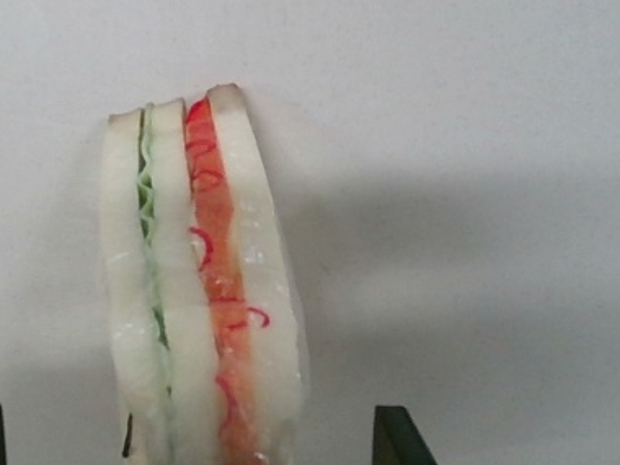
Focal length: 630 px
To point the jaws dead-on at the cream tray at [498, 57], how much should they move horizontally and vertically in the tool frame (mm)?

Right by 101 millimeters; up by 95 millimeters

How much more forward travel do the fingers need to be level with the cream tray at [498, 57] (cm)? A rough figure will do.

7 centimeters

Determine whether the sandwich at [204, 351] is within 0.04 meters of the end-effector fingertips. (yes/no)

Yes

